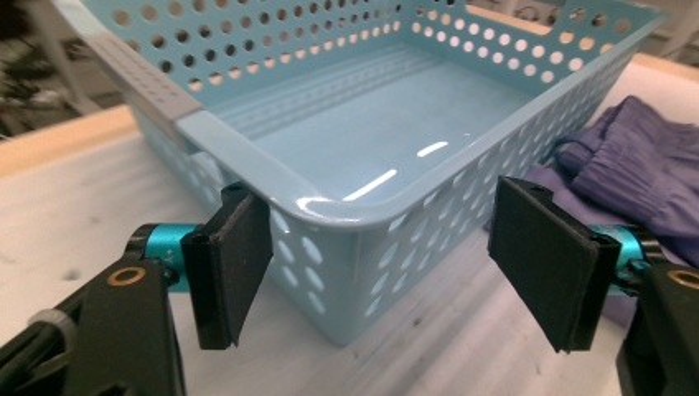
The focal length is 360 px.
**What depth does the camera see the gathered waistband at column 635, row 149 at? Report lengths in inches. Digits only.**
7.7

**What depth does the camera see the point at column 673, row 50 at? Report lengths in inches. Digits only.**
85.7

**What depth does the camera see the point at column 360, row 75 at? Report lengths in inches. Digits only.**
12.2

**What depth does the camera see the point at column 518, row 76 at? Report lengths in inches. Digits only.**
12.0

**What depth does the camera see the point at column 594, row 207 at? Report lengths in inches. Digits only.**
7.0

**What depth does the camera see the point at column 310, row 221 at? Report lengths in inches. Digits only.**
3.0

